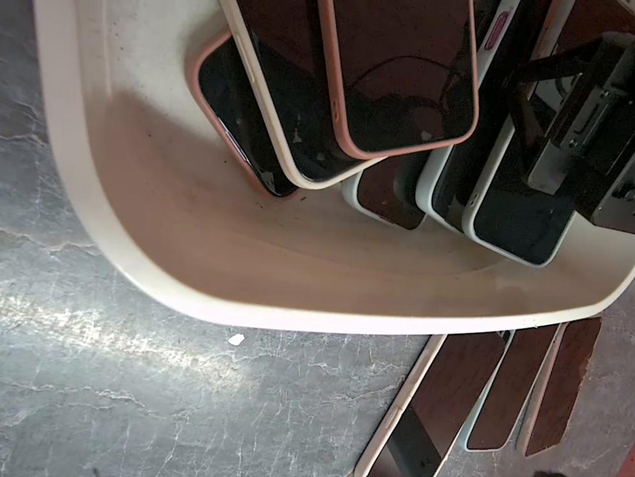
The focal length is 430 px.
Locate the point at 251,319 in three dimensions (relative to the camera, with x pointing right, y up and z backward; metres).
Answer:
(-0.021, -0.025, -0.139)

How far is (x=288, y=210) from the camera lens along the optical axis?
216 mm

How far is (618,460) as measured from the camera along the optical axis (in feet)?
1.998

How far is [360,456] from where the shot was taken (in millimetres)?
318

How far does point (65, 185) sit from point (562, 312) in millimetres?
257

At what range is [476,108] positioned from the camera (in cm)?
20.7

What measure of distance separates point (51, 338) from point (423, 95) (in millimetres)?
193

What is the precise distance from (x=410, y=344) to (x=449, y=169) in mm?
129

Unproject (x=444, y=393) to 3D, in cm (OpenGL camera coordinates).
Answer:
(9.9, -11.3, -32.6)

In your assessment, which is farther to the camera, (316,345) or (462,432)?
(462,432)

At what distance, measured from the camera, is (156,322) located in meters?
0.212

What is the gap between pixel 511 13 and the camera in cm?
23.6

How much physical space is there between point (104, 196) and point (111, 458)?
168mm

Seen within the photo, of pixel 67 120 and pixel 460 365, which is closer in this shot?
pixel 67 120

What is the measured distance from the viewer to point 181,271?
128mm

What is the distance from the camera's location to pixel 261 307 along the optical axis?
14.1cm

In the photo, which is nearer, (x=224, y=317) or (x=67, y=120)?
(x=67, y=120)

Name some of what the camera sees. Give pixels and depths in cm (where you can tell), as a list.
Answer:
- white-cased phone (516, 205): 24.9 cm
- pink-cased phone (395, 6): 18.2 cm
- white storage box (150, 172)
